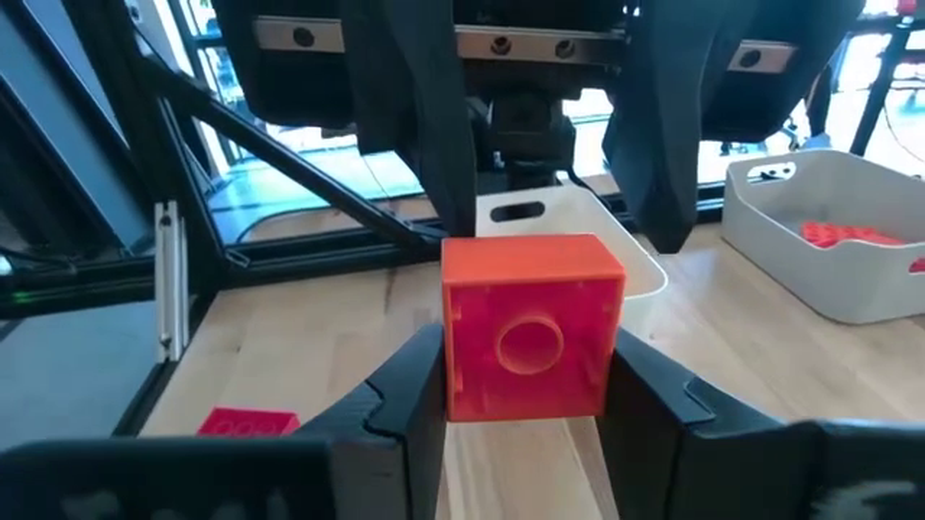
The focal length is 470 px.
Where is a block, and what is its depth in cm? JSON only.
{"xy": [531, 286], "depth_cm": 8.2}
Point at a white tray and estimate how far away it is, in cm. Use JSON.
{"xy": [853, 280], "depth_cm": 37.2}
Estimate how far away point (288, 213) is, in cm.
64.8
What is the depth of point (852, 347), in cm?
36.8
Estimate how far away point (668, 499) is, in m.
0.066
